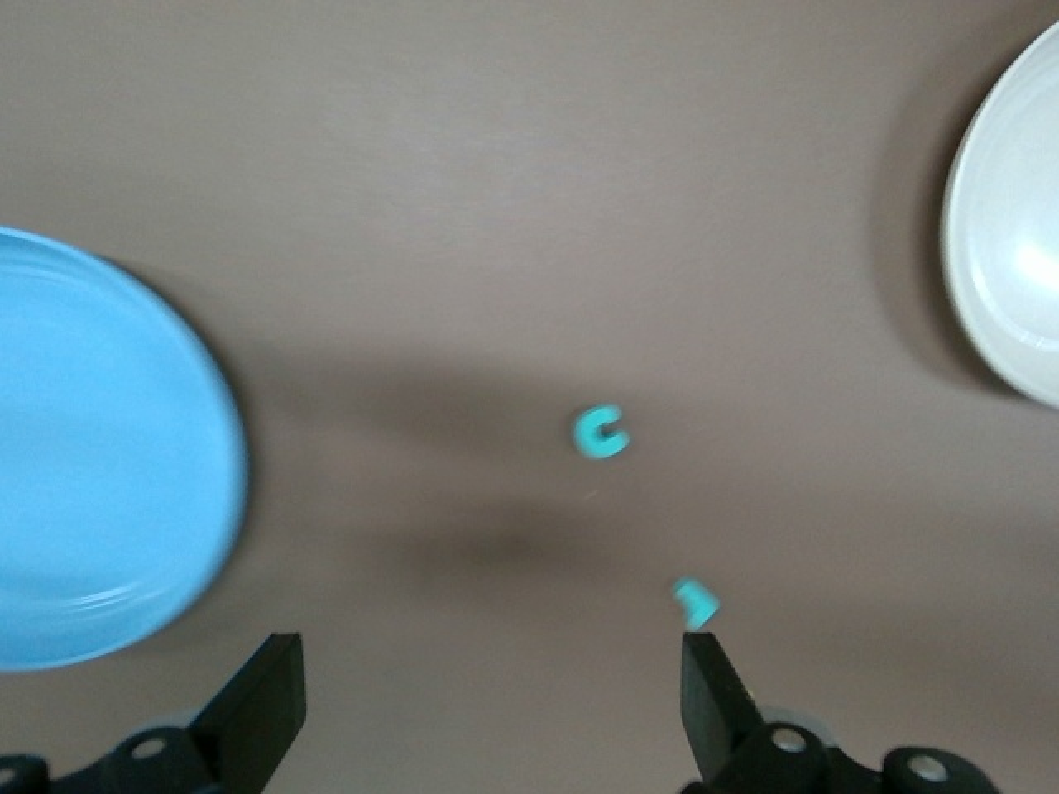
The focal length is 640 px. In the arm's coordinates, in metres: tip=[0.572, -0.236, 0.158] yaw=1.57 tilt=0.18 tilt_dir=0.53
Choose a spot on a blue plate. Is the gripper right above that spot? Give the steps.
Blue plate: pixel (100, 449)
Going straight down, the gripper lands at: (483, 449)
Error right in the image ≈ -0.180 m
Error up in the image ≈ 0.011 m
Image right, in the arm's axes = (cos(yaw), sin(yaw)) = (cos(1.57), sin(1.57)) = (0.001, 1.000)
Image up, in the arm's axes = (-sin(yaw), cos(yaw)) = (-1.000, 0.001)
Move = error right × image right + error up × image up = -0.180 × (0.001, 1.000) + 0.011 × (-1.000, 0.001) = (-0.011, -0.180) m
New position = tip + move = (0.572, -0.236) + (-0.011, -0.180) = (0.561, -0.416) m
Distance to move = √((-0.011)² + (-0.180)²) = 0.180 m
Lined up (within 0.02 m)? 0.180 ≥ 0.02, so no
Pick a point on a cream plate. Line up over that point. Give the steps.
Cream plate: pixel (1010, 217)
Going straight down, the gripper lands at: (483, 449)
Error right in the image ≈ 0.265 m
Error up in the image ≈ 0.110 m
Image right, in the arm's axes = (cos(yaw), sin(yaw)) = (cos(1.57), sin(1.57)) = (0.001, 1.000)
Image up, in the arm's axes = (-sin(yaw), cos(yaw)) = (-1.000, 0.001)
Move = error right × image right + error up × image up = 0.265 × (0.001, 1.000) + 0.110 × (-1.000, 0.001) = (-0.110, 0.265) m
New position = tip + move = (0.572, -0.236) + (-0.110, 0.265) = (0.462, 0.029) m
Distance to move = √((-0.110)² + 0.265²) = 0.287 m
Already lined up (within 0.02 m)? 0.287 ≥ 0.02, so no
